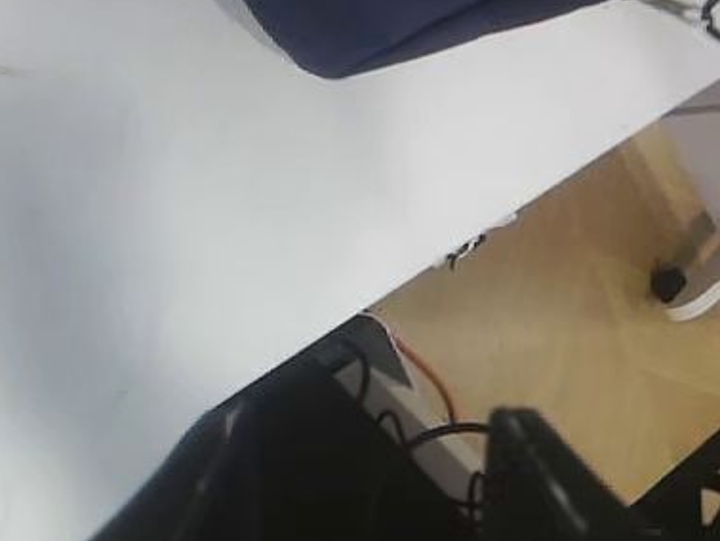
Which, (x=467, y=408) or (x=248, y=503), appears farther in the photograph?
(x=467, y=408)

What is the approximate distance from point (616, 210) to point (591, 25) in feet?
3.430

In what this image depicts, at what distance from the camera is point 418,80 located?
0.370 meters

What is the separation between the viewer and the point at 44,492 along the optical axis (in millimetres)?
314

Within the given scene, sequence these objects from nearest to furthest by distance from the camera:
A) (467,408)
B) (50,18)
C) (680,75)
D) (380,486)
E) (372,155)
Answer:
1. (50,18)
2. (372,155)
3. (680,75)
4. (380,486)
5. (467,408)

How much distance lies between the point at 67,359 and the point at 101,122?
0.080 meters

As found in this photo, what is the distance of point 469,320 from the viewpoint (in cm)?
129.6

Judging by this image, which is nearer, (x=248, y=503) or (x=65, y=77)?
(x=248, y=503)

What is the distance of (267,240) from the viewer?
13.55 inches

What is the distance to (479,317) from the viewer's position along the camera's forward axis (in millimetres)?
1303

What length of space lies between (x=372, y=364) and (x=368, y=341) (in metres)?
0.036

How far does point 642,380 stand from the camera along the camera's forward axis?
1.469 m

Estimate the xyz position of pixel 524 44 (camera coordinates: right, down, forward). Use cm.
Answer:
(7.0, -9.6, 39.3)

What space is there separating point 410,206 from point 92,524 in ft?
0.539

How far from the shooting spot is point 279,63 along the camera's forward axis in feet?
1.120

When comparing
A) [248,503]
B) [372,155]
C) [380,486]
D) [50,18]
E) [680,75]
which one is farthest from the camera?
[380,486]

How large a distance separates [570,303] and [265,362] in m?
1.093

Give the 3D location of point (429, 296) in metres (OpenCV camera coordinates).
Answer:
(0.093, 0.034, 1.258)

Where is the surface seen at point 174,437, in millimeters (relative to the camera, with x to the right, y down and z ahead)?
(-65, 59, 333)

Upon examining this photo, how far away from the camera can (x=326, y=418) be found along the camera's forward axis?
2.848 ft

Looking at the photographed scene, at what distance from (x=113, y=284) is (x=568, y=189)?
112.5cm

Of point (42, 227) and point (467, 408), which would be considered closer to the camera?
point (42, 227)

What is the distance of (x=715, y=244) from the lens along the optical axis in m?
1.461
